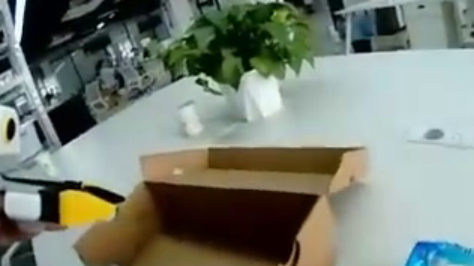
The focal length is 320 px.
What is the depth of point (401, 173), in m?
0.425
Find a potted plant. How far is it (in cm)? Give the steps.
Pixel: (239, 50)
Edges: (200, 17), (283, 77)
Span in the image = √((283 - 200)² + (77 - 17)²) = 102 px
Real span ≈ 23.5 cm
Depth = focal length × real span / span in the image = 320 × 23.5 / 102 = 73.7 cm
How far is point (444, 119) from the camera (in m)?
0.512
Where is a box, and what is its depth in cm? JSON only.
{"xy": [221, 241], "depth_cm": 40.4}
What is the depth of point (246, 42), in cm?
69.2
